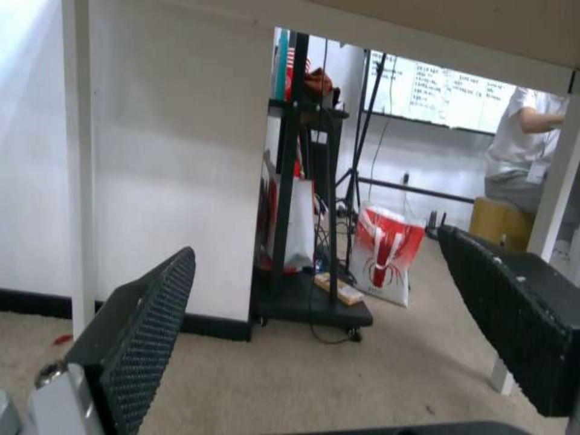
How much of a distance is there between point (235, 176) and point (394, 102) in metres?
2.143

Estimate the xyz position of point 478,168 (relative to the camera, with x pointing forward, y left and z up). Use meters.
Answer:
(2.984, -1.943, 0.425)

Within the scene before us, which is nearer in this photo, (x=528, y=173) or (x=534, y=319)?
(x=534, y=319)

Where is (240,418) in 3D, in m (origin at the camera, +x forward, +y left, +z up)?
(0.647, 0.109, -0.324)

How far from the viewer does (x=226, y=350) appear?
2.755 feet

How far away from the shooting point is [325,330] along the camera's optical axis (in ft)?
3.393

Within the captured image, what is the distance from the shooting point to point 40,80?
726 mm

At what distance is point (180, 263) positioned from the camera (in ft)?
0.336

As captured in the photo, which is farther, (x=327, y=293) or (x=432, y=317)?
(x=432, y=317)

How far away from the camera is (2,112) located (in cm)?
73.2

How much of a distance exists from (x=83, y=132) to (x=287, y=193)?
56.3 centimetres

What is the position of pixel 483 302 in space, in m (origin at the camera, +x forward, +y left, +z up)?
(0.092, -0.061, -0.019)

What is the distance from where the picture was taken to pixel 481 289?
3.65 inches

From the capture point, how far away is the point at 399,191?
2.924m

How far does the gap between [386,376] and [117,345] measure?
0.929m

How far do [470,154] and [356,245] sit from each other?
2.267 meters

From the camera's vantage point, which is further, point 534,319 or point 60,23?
point 60,23

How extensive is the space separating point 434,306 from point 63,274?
4.824 feet

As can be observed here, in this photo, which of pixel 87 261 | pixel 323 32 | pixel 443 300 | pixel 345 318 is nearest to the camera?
pixel 323 32

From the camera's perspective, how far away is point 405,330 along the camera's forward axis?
1147 millimetres

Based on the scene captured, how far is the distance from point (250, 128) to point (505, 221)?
176.8 centimetres

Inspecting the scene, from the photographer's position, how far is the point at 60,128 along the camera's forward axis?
751 mm

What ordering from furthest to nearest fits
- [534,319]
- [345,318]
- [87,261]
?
[345,318] > [87,261] > [534,319]
